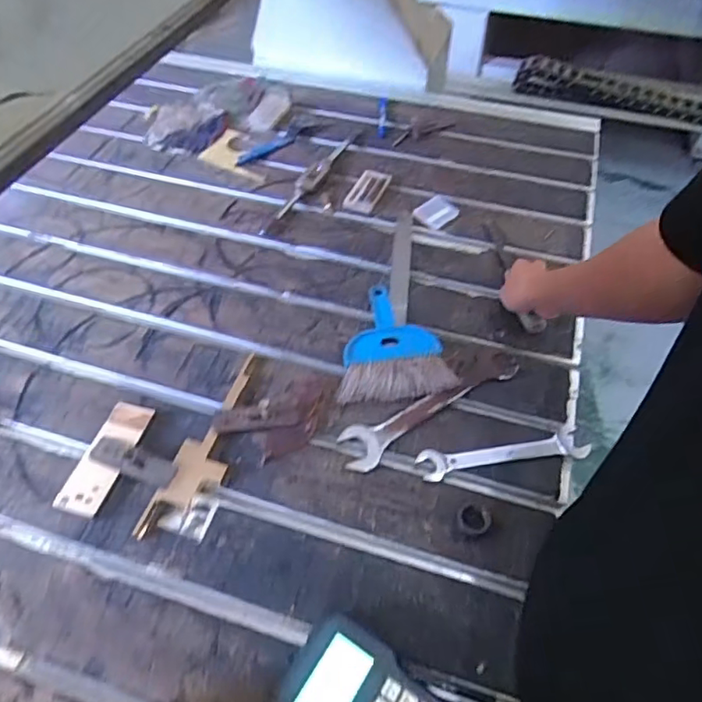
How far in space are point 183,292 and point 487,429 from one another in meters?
0.45

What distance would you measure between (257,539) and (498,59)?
2.15 m

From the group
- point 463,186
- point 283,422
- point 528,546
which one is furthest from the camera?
point 463,186

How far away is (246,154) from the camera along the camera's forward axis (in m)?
0.97

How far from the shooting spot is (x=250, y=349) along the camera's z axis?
28.90 inches

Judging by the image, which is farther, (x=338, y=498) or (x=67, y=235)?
(x=67, y=235)

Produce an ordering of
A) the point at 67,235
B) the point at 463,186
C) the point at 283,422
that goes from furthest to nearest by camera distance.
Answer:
the point at 463,186
the point at 67,235
the point at 283,422

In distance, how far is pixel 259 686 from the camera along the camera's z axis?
49.0 cm

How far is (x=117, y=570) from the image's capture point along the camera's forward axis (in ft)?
1.82

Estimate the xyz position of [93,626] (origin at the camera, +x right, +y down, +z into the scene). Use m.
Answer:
(-0.238, 0.256, 0.519)

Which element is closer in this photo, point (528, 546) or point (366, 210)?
point (528, 546)

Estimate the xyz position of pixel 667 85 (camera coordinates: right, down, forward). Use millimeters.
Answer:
(1097, -921, 1929)

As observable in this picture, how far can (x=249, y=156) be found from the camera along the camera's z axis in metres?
0.96

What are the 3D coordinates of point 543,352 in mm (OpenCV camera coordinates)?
(251, 1, 730)

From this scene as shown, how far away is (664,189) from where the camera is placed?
2140mm

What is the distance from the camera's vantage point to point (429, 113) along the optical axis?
3.586 ft

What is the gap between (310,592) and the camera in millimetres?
539

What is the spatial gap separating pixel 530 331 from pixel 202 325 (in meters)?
0.43

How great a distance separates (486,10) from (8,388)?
81.38 inches

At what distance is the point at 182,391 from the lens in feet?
2.27

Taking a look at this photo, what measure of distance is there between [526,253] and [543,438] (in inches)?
12.80

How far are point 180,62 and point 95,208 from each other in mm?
478

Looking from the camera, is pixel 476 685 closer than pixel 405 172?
Yes
